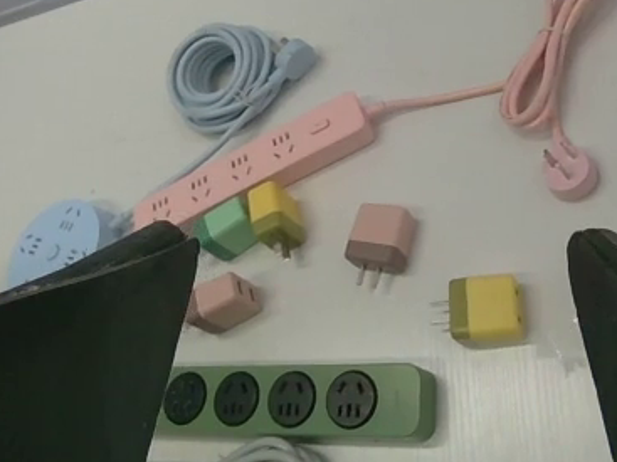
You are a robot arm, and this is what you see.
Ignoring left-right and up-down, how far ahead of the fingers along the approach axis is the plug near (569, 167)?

About 20.3cm along the axis.

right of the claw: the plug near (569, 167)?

Yes

